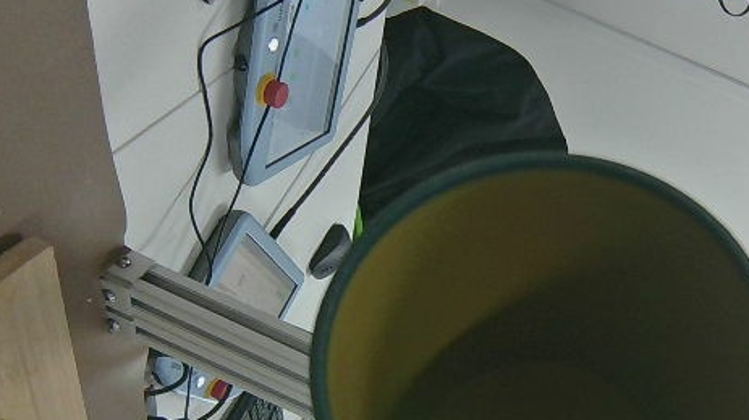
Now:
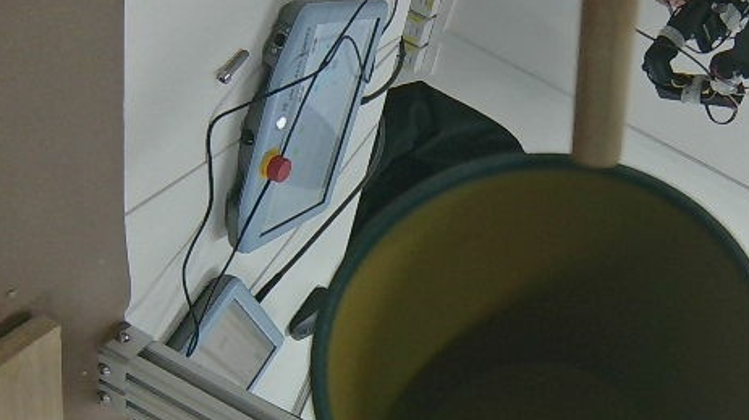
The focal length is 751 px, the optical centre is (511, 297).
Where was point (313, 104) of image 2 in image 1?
[305, 23]
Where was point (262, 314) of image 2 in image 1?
[279, 251]
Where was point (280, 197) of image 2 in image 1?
[282, 125]
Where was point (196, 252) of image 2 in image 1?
[202, 188]
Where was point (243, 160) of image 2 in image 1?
[239, 87]
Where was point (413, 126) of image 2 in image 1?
[418, 54]
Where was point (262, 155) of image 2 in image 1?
[258, 81]
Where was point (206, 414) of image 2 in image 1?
[213, 333]
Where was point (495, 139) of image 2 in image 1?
[506, 61]
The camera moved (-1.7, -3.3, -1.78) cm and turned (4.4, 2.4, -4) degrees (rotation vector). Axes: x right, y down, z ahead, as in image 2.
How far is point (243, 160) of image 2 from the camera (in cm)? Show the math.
In image 1: (239, 87)
Lens distortion: small
Corrected for the turn = (239, 87) rotated by (-4.4, -2.4, 4) degrees = (222, 126)
Shift in y = 126 - 160 = -34 px
Pixels from centre = 126 - 297 = -171 px
Depth = (focal length * move down - pixels from centre * move ahead) / shift = (751 * (-3.3) - (-171) * (-1.78)) / (-34) = (-2478.3 - 304.38) / (-34) = -2782.68 / (-34) = 81.8 cm
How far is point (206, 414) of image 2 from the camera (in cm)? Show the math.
In image 1: (213, 333)
Lens distortion: small
Corrected for the turn = (213, 333) rotated by (-4.4, -2.4, 4) degrees = (170, 370)
Shift in y = 370 - 414 = -44 px
Pixels from centre = 370 - 297 = 73 px
Depth = (focal length * move down - pixels from centre * move ahead) / shift = (751 * (-3.3) - 73 * (-1.78)) / (-44) = (-2478.3 - (-129.94)) / (-44) = -2348.36 / (-44) = 53.4 cm
